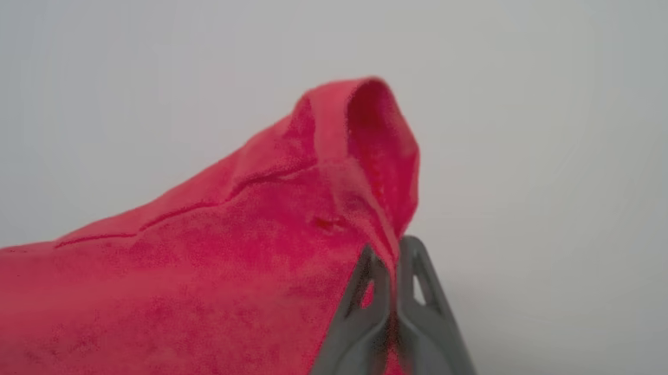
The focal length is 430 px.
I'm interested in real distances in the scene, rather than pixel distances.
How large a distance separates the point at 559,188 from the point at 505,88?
8.0 centimetres

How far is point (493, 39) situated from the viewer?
257mm

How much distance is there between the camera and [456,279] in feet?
1.123

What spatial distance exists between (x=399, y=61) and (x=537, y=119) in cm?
9.8

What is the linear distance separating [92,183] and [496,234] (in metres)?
0.344

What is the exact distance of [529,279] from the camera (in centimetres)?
32.9

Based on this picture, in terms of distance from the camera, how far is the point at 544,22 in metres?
0.244

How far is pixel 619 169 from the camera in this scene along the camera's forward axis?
0.259 metres

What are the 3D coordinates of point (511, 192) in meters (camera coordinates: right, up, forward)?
(0.124, -0.004, 0.287)

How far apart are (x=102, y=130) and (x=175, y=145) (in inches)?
2.87

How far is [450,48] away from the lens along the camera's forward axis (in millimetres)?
268

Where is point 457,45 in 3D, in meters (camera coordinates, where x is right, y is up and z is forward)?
(0.079, 0.092, 0.265)

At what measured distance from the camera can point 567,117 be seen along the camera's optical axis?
0.253 metres

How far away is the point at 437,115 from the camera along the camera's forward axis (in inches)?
10.93

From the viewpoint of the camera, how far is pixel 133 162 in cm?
37.2

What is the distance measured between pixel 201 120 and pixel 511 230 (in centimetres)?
25.7

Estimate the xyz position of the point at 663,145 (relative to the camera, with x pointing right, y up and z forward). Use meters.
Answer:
(0.205, 0.026, 0.243)
